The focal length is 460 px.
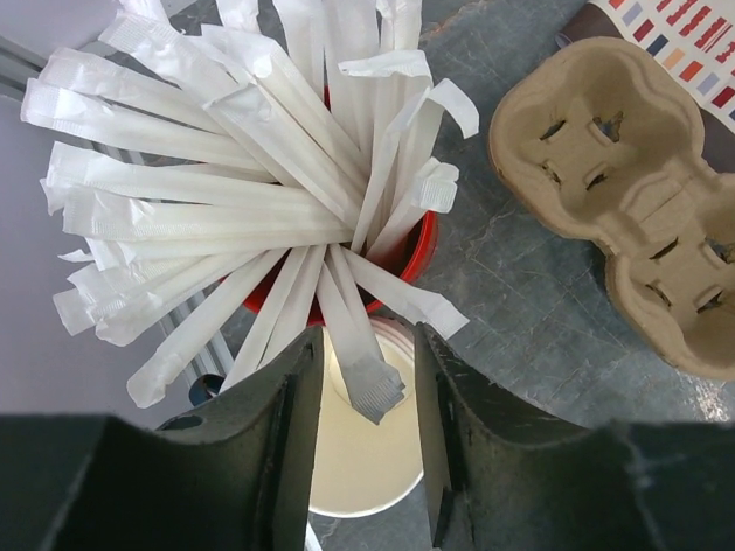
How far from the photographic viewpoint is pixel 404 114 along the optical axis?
0.14 meters

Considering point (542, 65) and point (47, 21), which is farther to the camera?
point (47, 21)

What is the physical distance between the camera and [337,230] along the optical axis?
216mm

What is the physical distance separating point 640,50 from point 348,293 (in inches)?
8.87

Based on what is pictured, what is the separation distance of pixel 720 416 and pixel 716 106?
21.0cm

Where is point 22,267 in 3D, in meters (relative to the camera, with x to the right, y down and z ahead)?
(-0.238, -0.005, 0.315)

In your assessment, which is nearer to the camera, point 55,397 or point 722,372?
point 722,372

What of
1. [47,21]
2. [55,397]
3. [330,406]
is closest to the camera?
[330,406]

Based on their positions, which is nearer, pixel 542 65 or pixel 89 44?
pixel 542 65

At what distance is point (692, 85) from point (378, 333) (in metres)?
0.28

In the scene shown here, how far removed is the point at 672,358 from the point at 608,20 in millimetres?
222

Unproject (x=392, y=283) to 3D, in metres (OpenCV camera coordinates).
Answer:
(0.009, 0.003, 0.174)

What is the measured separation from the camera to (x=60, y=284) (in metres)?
0.34

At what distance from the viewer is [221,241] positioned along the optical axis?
0.19 meters

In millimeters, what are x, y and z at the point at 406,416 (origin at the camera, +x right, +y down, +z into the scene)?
(18, 64, 209)

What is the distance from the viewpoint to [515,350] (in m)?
0.33

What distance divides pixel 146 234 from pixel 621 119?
0.921ft

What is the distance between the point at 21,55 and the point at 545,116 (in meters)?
0.41

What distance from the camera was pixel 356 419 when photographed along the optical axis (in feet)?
0.70

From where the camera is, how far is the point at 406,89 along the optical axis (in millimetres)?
142

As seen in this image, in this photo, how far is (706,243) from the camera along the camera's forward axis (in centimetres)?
29.0

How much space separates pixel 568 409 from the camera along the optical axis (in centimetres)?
32.5

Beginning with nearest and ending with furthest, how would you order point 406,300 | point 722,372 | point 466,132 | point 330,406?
point 466,132 < point 406,300 < point 330,406 < point 722,372
